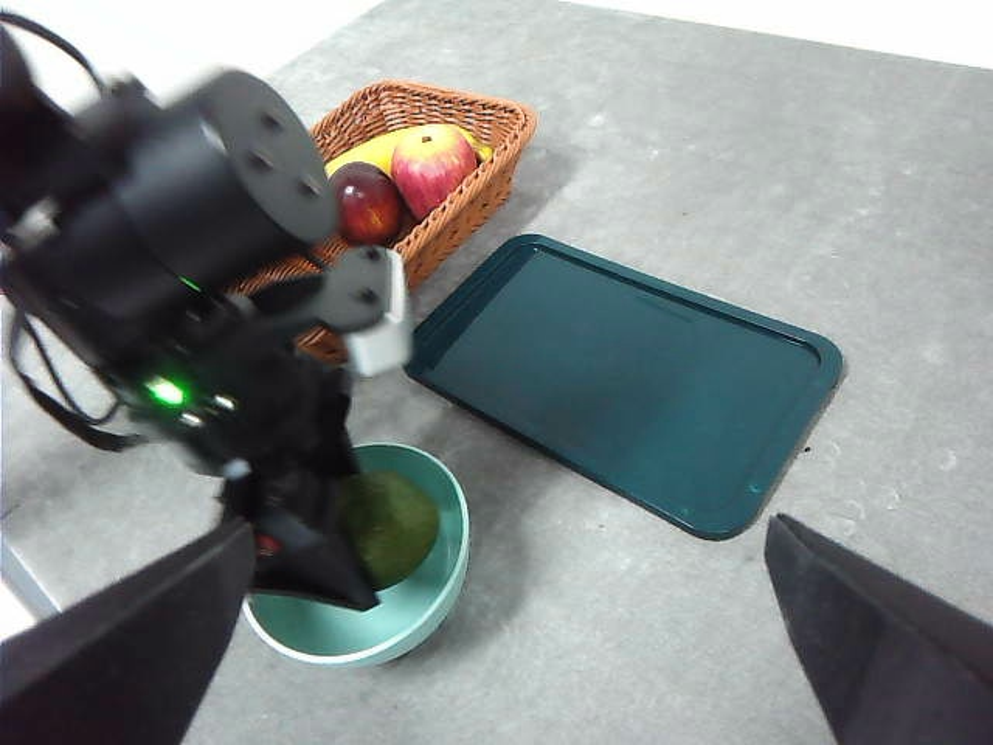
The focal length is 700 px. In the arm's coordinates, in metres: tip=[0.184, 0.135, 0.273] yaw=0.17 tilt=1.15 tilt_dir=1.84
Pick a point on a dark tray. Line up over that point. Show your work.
Dark tray: pixel (621, 382)
Going straight down, the gripper lands: below the picture
Offset right in the picture ≈ 0.025 m
Offset up in the picture ≈ 0.248 m
Picture right, in the arm's axes = (cos(yaw), sin(yaw)) = (cos(0.17), sin(0.17)) = (0.986, 0.169)
Picture up, in the arm's axes = (-sin(yaw), cos(yaw)) = (-0.169, 0.986)
Move = offset right × picture right + offset up × picture up = 0.025 × (0.986, 0.169) + 0.248 × (-0.169, 0.986) = (-0.017, 0.249) m
Goal = tip + move = (0.184, 0.135) + (-0.017, 0.249) = (0.167, 0.384) m
Length of the move = √((-0.017)² + 0.249²) = 0.250 m
Already lined up (within 0.02 m)? 0.250 ≥ 0.02, so no
